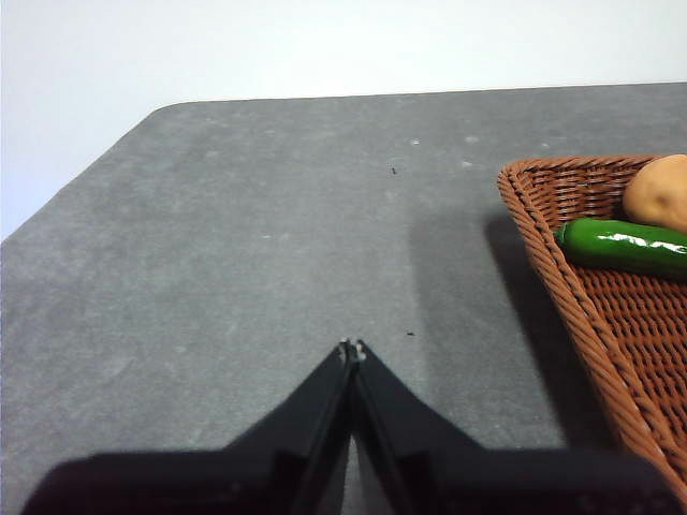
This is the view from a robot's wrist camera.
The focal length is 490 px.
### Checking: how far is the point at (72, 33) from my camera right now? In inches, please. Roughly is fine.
I'd estimate 27 in.

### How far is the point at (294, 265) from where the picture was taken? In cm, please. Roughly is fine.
Close to 37 cm.

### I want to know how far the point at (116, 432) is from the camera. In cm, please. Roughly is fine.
The point at (116, 432) sits about 25 cm away.

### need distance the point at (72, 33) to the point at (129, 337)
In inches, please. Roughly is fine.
Close to 23 in.

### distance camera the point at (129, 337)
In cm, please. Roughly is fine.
31 cm, roughly.

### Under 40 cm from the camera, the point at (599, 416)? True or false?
True

